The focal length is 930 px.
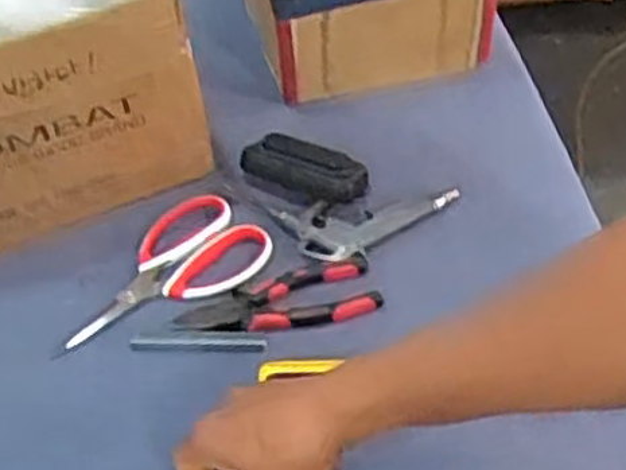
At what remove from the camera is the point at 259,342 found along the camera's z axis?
2.265ft

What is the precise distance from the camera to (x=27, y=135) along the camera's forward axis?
0.706 meters

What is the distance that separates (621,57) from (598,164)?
26.3 centimetres

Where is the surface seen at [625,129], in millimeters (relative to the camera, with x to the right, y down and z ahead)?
(644, -217, 1955)

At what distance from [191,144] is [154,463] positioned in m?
0.283

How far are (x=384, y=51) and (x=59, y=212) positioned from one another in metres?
0.332

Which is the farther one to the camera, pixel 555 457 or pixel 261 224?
pixel 261 224

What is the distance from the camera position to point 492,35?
2.949 ft

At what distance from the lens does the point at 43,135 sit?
713mm

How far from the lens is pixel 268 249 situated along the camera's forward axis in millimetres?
762

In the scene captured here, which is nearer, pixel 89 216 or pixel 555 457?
pixel 555 457

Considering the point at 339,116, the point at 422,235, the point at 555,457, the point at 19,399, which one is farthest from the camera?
the point at 339,116

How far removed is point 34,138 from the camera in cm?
71.2

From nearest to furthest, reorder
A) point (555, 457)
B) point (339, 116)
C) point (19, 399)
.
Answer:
1. point (555, 457)
2. point (19, 399)
3. point (339, 116)

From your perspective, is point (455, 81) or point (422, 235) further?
point (455, 81)

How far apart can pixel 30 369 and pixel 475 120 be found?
0.452 meters

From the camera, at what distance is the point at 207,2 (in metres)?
0.996

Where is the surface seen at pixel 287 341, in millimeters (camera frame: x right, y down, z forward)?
(-19, 79, 694)

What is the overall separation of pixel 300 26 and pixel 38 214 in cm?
28.3

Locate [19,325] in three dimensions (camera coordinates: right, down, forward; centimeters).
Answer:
(-22.5, 6.9, 70.9)

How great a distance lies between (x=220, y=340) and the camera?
0.695 m

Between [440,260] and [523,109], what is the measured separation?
206 millimetres

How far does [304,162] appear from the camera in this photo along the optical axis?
794 mm
